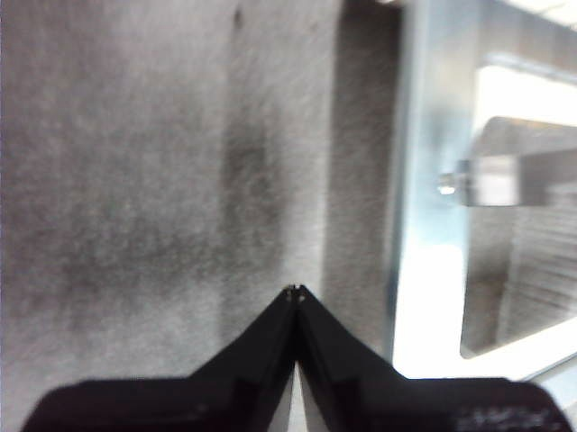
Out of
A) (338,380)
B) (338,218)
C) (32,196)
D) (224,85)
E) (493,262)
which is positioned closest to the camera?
(338,380)

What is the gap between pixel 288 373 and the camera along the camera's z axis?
0.104 meters

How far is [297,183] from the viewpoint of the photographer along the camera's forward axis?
5.67 inches

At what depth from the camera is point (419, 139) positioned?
0.527 ft

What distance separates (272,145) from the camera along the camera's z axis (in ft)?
0.446

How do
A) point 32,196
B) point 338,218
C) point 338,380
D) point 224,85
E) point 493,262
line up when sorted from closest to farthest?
point 338,380 → point 32,196 → point 224,85 → point 338,218 → point 493,262

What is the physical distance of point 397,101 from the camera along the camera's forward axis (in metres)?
0.163

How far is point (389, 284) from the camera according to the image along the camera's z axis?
0.168 m

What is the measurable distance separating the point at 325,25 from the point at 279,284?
0.299 ft

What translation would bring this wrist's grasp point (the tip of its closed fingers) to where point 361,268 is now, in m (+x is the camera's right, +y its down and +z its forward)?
(0.026, -0.009, 0.042)

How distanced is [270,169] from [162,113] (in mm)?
38

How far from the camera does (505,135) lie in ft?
0.625

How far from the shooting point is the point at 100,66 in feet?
0.348

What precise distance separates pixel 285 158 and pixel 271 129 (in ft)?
0.037

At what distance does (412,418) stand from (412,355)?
0.409ft

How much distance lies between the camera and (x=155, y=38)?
112 millimetres

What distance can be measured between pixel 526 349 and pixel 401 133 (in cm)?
13.9

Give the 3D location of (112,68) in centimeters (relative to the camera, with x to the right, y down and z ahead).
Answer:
(-4.8, -3.9, 10.7)

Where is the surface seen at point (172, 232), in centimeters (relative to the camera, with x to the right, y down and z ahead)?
(-3.7, 0.5, 12.2)

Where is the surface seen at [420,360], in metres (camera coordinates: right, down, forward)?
(0.052, 0.059, 0.169)

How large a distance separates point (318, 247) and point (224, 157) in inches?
1.99

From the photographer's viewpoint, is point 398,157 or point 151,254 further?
point 398,157

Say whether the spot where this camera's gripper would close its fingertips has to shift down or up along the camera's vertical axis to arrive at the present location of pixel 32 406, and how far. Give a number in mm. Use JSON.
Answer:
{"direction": "down", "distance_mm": 20}

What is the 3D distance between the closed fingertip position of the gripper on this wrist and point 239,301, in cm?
2.4

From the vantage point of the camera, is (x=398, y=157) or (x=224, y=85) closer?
(x=224, y=85)

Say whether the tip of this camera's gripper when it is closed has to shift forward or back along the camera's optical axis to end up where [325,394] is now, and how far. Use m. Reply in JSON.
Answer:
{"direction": "back", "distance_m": 0.047}
